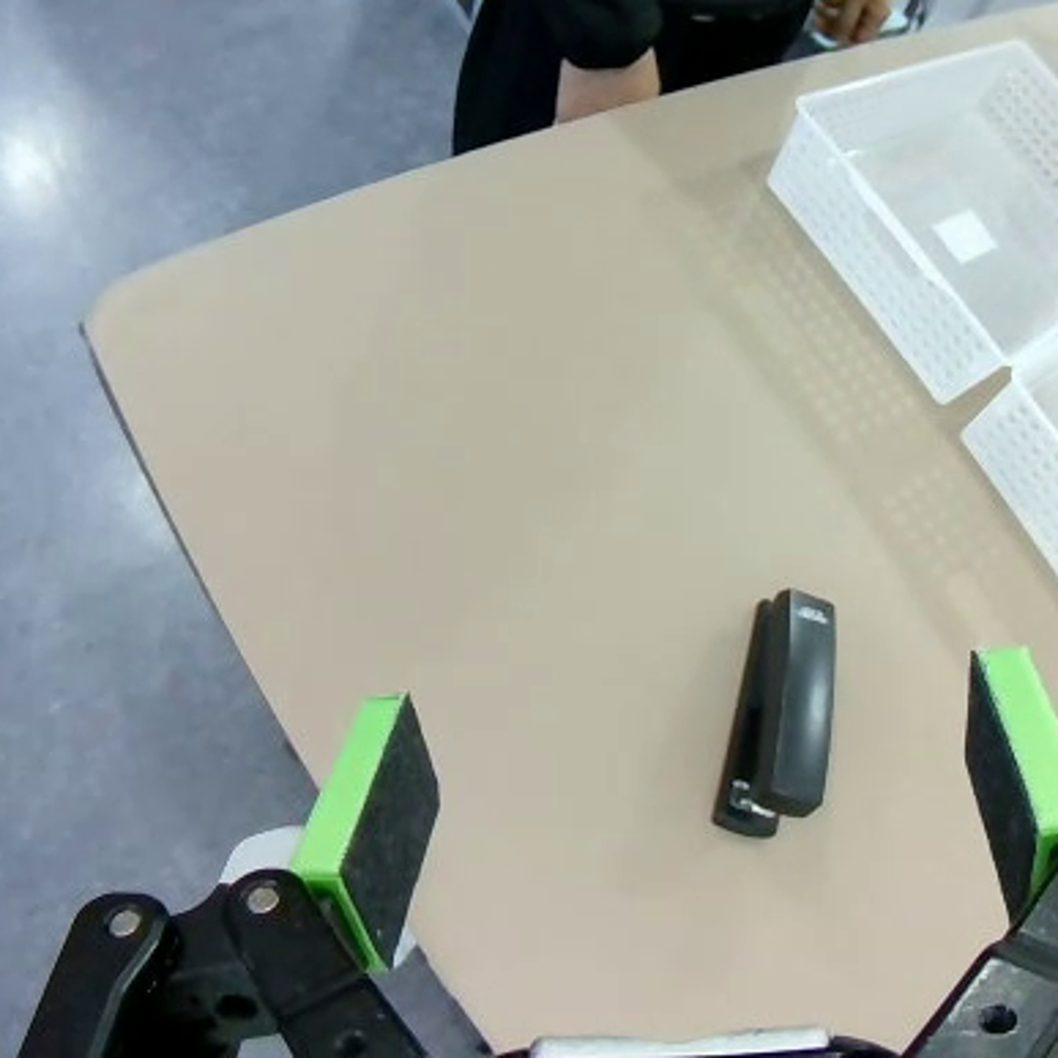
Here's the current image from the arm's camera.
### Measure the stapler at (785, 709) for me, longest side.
Approx. 121 millimetres

